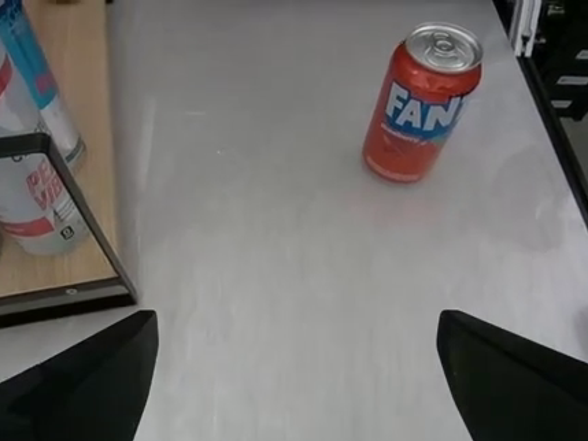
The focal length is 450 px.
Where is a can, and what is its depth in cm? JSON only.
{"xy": [433, 74], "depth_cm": 30.3}
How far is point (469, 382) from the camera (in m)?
0.092
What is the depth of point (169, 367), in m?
0.318
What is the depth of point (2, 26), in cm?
24.0
